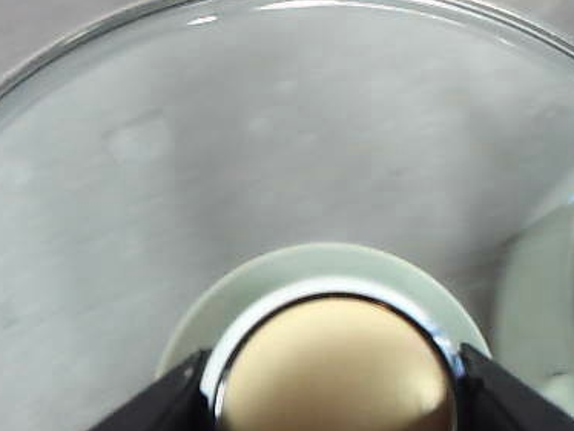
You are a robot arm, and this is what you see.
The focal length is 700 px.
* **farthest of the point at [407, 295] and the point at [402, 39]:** the point at [402, 39]
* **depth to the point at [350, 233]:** 41.4 centimetres
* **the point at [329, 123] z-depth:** 43.8 centimetres
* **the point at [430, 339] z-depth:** 10.9 centimetres
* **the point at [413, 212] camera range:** 41.4 centimetres
